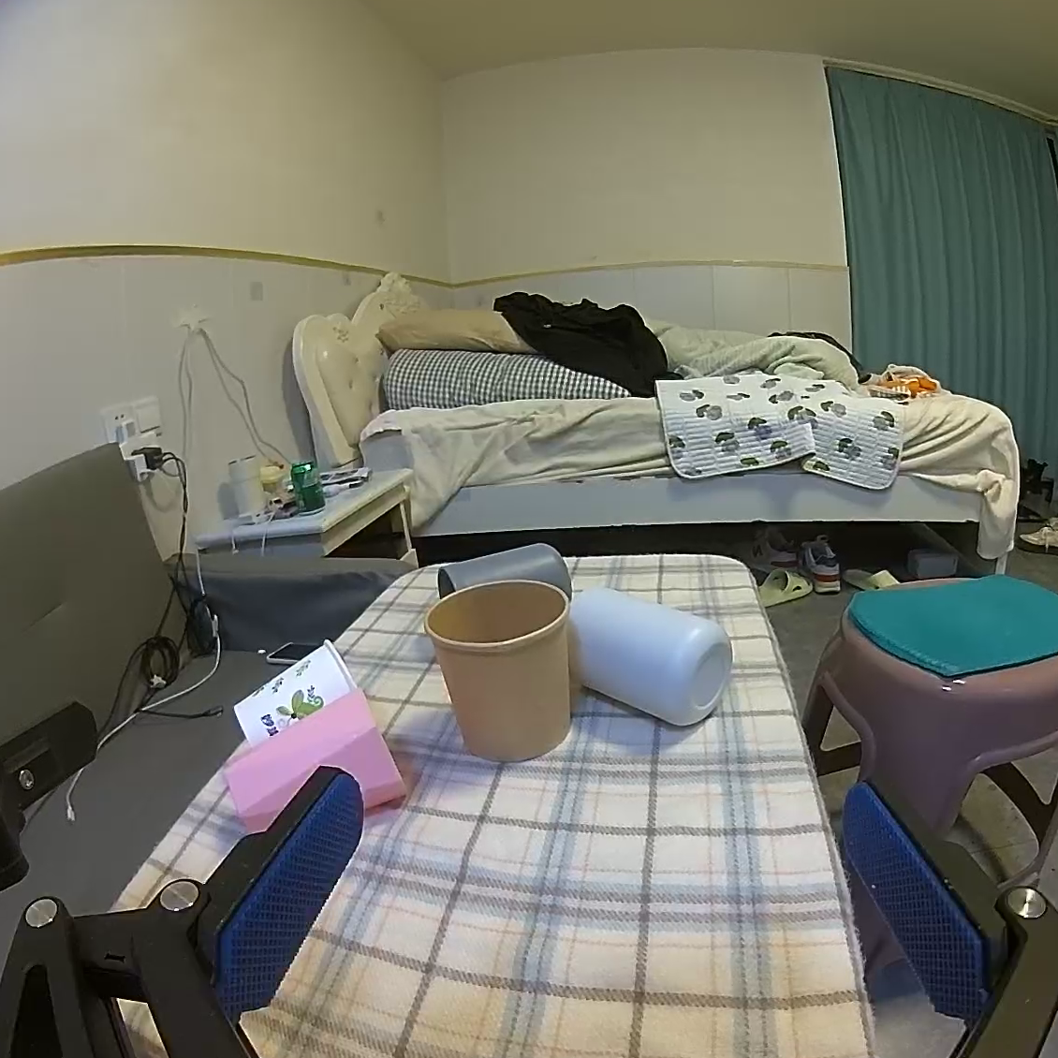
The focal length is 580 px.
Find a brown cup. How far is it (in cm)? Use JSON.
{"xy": [524, 707], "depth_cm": 32.9}
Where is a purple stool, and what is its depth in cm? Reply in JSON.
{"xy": [931, 732], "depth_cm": 46.9}
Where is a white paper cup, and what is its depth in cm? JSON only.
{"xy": [316, 682], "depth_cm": 33.1}
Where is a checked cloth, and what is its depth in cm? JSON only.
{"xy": [587, 964], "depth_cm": 21.4}
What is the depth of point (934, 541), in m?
1.854
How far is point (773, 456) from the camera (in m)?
1.454
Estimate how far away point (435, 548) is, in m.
1.710
